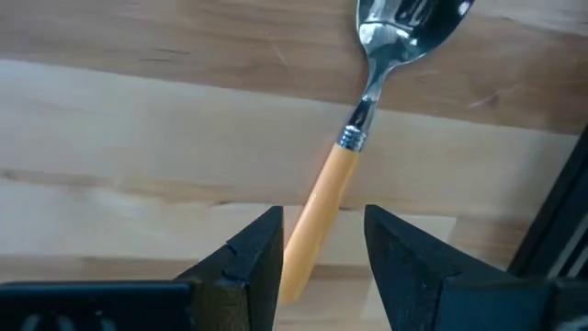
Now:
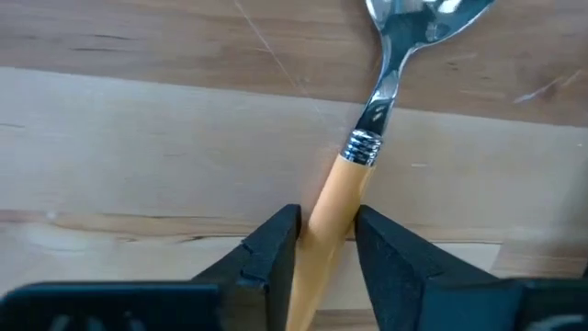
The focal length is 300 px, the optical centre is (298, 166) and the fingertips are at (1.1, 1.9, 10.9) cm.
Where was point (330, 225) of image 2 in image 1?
[327, 198]
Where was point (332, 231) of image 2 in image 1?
[328, 203]
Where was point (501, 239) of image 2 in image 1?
[457, 213]
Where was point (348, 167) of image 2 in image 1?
[342, 153]
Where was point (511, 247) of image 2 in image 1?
[465, 220]
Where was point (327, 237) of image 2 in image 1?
[324, 208]
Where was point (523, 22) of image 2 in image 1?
[473, 49]
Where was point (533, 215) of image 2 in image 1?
[483, 195]
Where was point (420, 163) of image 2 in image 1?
[396, 151]
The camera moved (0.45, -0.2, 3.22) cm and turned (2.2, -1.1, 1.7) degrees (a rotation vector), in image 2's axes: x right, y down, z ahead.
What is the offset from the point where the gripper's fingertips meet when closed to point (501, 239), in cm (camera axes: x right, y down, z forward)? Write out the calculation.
Same point in image 1: (457, 213)
Lens distortion: small
Corrected for the turn = (457, 213) rotated by (-2.2, 1.1, -1.7) degrees = (467, 221)
Parallax in x = 467 - 501 = -34 px
Pixels from centre = 467 - 298 = 169 px
Depth = (focal length * move right - pixels from centre * move ahead) / parallax = (300 * 0.45 - 169 * 3.22) / (-34) = (135 - 544.18) / (-34) = -409.18 / (-34) = 12.0 cm
Right of the camera = (x - centre x) * depth / focal length = (501 - 298) * 12.0 / 300 = 8.1 cm
Down from the camera = (y - centre y) * depth / focal length = (239 - 166) * 12.0 / 300 = 2.9 cm
From the fingertips = (right, down, depth) - fingertips = (8.1, 2.9, 12.0) - (1.1, 1.9, 10.9) = (7.0, 1.0, 1.1) cm
Between the fingers? no
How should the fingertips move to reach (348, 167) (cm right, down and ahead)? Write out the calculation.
Same point in image 1: (342, 153)
Lens distortion: small
Corrected for the turn = (342, 153) rotated by (-2.2, 1.1, -1.7) degrees = (348, 163)
Parallax in y = 163 - 167 = -4 px, too small to triangulate
Depth by eye ≈ 9.3 cm
Right of the camera = (x - centre x) * depth / focal length = (348 - 298) * 9.3 / 300 = 1.6 cm
Down from the camera = (y - centre y) * depth / focal length = (167 - 166) * 9.3 / 300 = 0.0 cm
From the fingertips = (right, down, depth) - fingertips = (1.6, 0.0, 9.3) - (1.1, 1.9, 10.9) = (0.5, -1.9, -1.6) cm
Between the fingers? no
